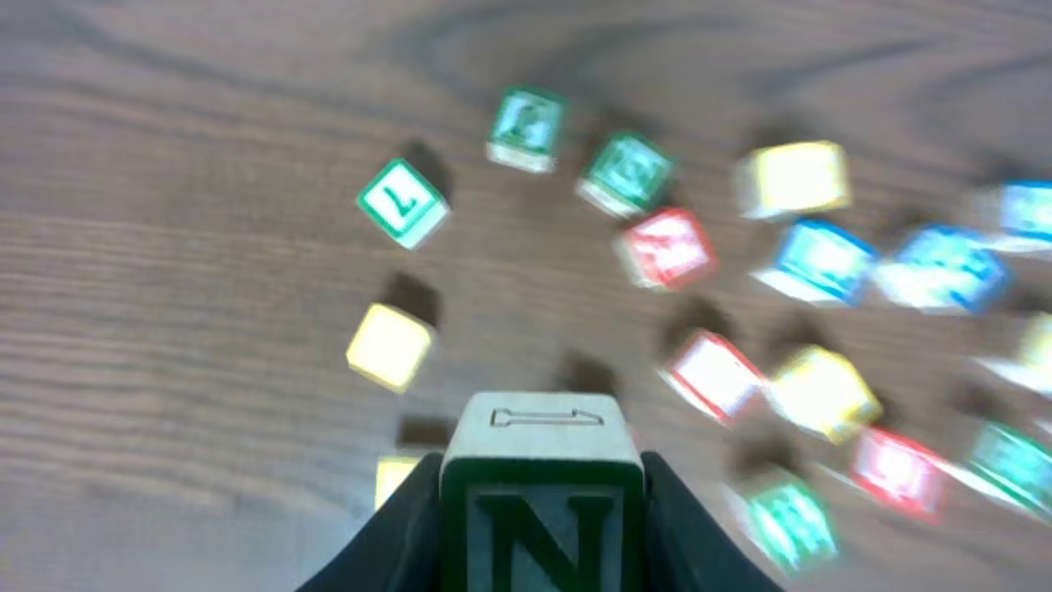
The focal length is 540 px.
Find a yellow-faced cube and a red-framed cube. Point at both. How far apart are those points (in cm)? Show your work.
Yellow-faced cube: at (388, 347), depth ≈ 25.2 cm
Red-framed cube: at (896, 471), depth ≈ 25.4 cm
Gap across the image ≈ 25.0 cm
Depth gap = 25.4 - 25.2 = 0.2 cm
Straight-line distance = √(gap across the image² + depth gap²) = √(25.0² + 0.2²) = 25.0 cm
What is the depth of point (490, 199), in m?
0.287
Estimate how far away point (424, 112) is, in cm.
28.9
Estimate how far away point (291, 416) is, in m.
0.279
